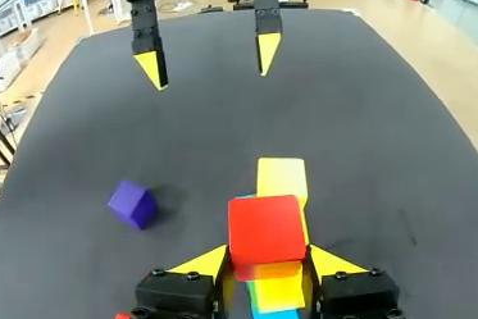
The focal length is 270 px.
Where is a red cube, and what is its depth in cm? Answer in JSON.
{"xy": [267, 236], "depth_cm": 10.0}
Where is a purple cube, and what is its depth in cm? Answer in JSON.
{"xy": [133, 205], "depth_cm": 20.8}
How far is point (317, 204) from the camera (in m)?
0.257
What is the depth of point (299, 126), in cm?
32.4
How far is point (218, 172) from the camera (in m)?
0.274
